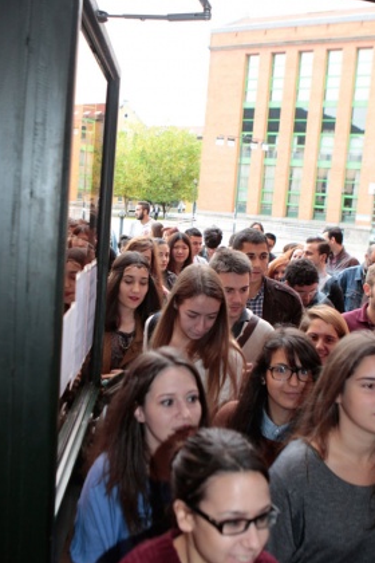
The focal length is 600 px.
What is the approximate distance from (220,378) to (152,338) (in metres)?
0.41

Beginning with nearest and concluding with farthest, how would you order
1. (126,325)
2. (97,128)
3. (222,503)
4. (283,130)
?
(222,503) → (97,128) → (126,325) → (283,130)

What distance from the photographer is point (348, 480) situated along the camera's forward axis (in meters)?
1.85

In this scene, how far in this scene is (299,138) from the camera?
42.2 m

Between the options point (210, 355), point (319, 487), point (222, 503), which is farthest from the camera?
point (210, 355)

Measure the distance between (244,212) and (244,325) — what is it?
41.4 meters

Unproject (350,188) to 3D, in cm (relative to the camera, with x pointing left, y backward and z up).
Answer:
(-1110, -4117, 635)

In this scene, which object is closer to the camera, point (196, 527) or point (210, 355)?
point (196, 527)

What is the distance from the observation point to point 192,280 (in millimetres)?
2958

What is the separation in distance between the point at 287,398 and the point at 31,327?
4.48 ft

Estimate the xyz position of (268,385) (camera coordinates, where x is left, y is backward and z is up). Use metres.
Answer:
(-0.33, -2.46, -0.42)

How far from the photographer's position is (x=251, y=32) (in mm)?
42446

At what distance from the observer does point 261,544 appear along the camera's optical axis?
130 centimetres

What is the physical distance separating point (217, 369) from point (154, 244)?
192 centimetres

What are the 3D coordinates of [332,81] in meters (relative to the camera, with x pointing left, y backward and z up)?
(-9.87, -40.82, 13.61)

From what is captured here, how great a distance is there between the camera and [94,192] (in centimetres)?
246

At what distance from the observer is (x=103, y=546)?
1.72 metres

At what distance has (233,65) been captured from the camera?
43.6 meters

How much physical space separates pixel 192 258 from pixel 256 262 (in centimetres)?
226

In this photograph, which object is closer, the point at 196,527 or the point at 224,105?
the point at 196,527

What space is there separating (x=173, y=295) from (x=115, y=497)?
1.38m

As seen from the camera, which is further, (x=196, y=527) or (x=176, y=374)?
(x=176, y=374)

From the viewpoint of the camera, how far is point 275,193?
42838 millimetres
